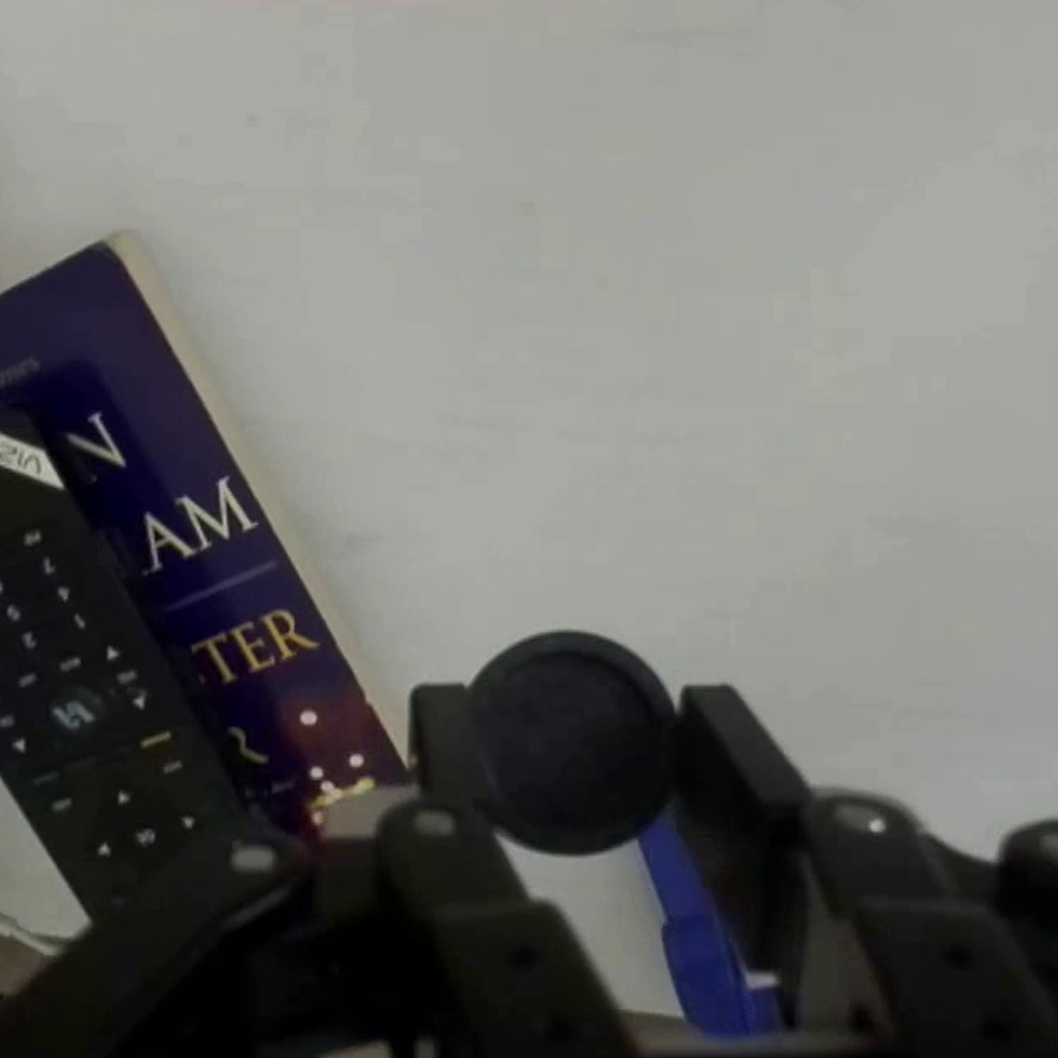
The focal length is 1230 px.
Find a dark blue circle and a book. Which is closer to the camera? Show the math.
Dark blue circle: pixel (572, 744), depth: about 17.2 cm
Book: pixel (219, 522), depth: about 30.1 cm
Depths: 17.2 < 30.1
Answer: dark blue circle
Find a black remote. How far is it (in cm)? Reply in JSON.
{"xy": [68, 673], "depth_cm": 29.3}
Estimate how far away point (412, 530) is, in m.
0.325
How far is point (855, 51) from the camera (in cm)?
26.7
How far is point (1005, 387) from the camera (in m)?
0.293
